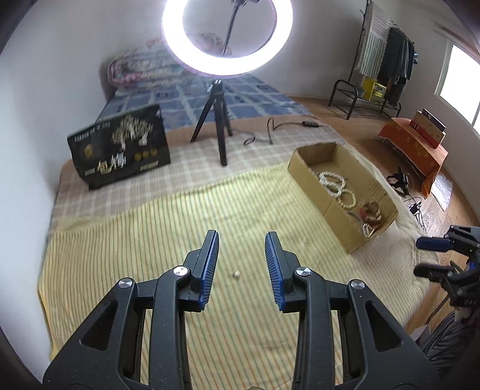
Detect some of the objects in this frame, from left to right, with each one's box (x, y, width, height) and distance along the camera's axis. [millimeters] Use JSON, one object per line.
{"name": "black printed bag", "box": [68, 105, 102, 84], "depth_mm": 349}
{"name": "black tripod", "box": [191, 0, 56, 166], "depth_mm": 385}
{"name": "black power cable", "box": [234, 117, 90, 29], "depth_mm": 535}
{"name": "cardboard box", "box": [288, 143, 110, 110], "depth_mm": 451}
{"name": "brown bracelet", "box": [359, 201, 23, 25], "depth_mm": 362}
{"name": "yellow box", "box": [362, 77, 24, 26], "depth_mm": 1554}

